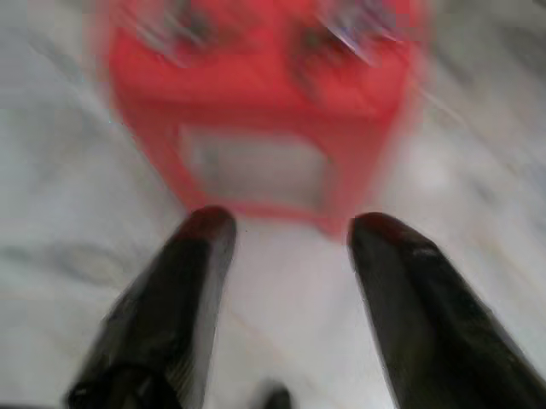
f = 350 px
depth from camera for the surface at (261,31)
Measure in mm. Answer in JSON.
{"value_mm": 262}
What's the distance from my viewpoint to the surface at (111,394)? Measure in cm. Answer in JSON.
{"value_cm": 7.7}
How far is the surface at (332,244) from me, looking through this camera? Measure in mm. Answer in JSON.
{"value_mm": 672}
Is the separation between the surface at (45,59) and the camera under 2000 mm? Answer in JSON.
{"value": true}
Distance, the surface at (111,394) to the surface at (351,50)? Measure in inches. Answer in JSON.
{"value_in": 9.9}
